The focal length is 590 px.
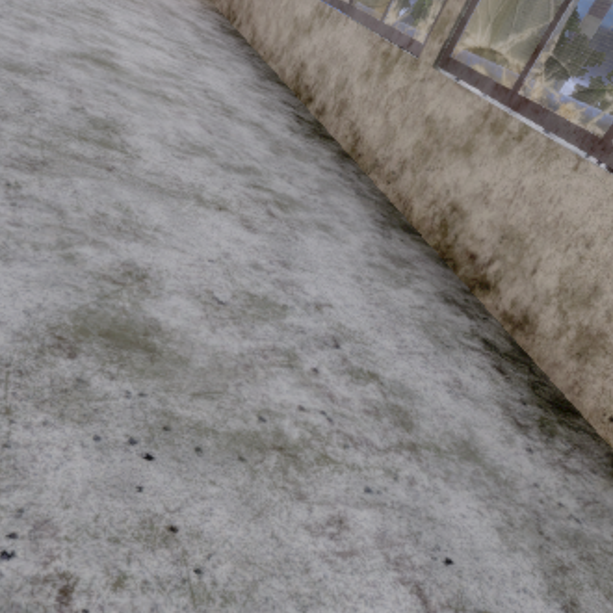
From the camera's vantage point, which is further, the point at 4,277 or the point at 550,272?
the point at 550,272

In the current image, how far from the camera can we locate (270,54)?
662 centimetres

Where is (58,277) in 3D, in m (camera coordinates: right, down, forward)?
(-0.77, -0.09, 1.78)

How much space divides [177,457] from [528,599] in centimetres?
94

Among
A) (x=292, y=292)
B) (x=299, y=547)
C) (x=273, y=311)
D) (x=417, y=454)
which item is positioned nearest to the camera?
(x=299, y=547)

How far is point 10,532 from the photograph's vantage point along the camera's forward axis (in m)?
1.06

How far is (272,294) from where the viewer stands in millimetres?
2269

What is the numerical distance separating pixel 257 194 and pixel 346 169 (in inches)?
51.0

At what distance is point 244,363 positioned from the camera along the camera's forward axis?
5.99 ft

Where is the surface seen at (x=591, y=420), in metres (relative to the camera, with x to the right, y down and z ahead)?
(1.12, 0.46, 2.49)

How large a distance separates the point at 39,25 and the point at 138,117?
1.57 m

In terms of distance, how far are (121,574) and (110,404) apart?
460 mm

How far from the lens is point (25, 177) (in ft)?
7.26

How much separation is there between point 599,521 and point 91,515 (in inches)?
61.9

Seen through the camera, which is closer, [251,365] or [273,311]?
[251,365]

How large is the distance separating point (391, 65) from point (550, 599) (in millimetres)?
3699

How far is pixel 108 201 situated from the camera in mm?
2338

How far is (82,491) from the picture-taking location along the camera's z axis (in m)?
1.20

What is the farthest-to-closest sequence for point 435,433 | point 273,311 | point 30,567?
point 273,311 > point 435,433 > point 30,567

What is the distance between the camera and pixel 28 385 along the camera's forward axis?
1.37 meters

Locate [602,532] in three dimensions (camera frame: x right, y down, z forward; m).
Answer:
(0.89, 0.69, 1.90)

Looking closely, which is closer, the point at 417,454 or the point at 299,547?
the point at 299,547

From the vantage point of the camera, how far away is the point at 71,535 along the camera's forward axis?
1.11 m
